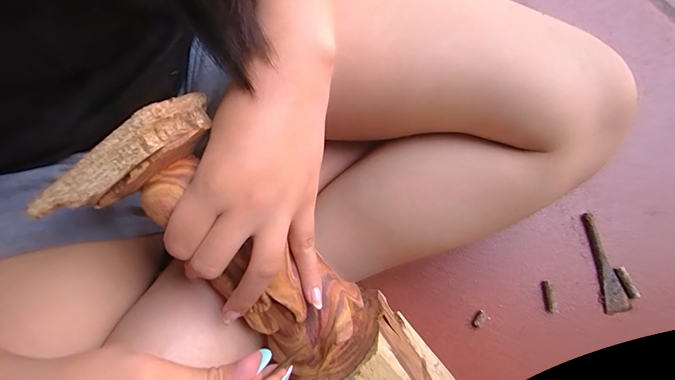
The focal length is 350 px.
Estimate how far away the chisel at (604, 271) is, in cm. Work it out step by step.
Edges: (590, 213), (615, 313)
True span ≈ 10.8 cm
Apparent span = √((615 − 590)² + (313 − 213)²) = 103 px
Distance from the camera = focal length × true span / apparent span = 350 × 10.8 / 103 = 36.7 cm
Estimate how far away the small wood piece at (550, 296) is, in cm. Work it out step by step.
Edges: (546, 280), (552, 313)
True span ≈ 3.5 cm
Apparent span = √((552 − 546)² + (313 − 280)²) = 34 px
Distance from the camera = focal length × true span / apparent span = 350 × 3.5 / 34 = 36.0 cm
